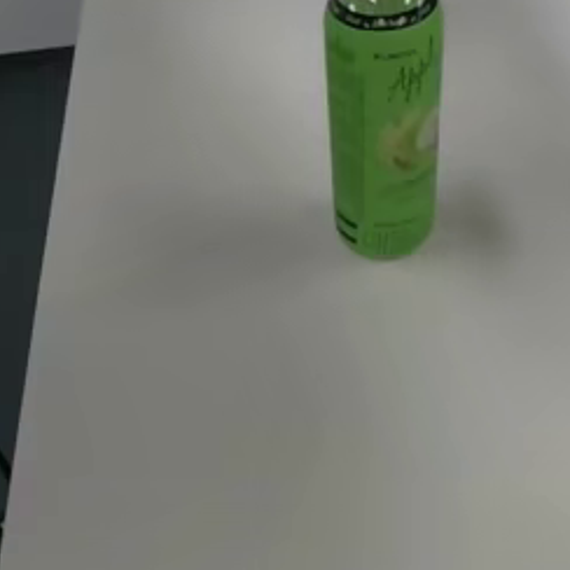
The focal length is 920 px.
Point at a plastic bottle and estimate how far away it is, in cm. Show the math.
Pixel: (384, 89)
Endpoints: (325, 80), (442, 80)
Span in the image = 442 - 325 = 117 px
Physical span: about 6.0 cm
Distance from the camera = focal length * physical span / span in the image = 920 * 6.0 / 117 = 47.2 cm
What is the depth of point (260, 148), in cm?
61.9
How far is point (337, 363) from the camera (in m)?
0.505
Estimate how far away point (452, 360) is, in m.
0.505
